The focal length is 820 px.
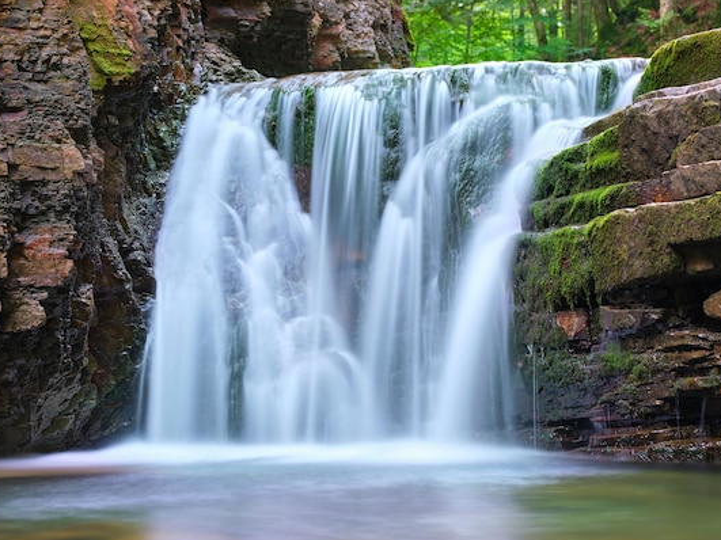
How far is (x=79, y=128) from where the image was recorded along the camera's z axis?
7.78 m

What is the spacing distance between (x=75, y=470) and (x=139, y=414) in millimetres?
2051

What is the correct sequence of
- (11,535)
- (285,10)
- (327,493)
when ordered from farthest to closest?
(285,10) → (327,493) → (11,535)

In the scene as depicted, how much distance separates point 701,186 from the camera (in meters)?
6.03

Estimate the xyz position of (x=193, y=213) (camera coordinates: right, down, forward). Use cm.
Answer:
(-205, -69, 1009)

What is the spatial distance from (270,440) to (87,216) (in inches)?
118

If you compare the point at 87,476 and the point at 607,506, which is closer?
the point at 607,506

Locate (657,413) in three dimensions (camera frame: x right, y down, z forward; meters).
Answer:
(2.32, 1.12, 6.31)

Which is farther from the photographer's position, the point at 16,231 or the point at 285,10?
the point at 285,10

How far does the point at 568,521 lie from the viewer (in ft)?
13.6

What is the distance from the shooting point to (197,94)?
11.7 m

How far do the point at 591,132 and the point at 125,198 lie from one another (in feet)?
17.1

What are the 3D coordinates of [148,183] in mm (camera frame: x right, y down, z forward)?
(-2595, -1057, 10093)

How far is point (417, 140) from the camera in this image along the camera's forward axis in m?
10.2

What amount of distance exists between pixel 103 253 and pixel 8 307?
1.53m

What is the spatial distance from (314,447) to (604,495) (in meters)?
4.04

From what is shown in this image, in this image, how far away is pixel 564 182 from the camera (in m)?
7.62

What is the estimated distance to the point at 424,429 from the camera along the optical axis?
806 cm

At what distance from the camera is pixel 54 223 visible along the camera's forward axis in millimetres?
7311

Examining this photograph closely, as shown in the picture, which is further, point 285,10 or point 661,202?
point 285,10

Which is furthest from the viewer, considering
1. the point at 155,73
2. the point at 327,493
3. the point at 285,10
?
the point at 285,10

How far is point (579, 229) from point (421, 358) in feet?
7.55

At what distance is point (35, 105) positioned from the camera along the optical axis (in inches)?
297
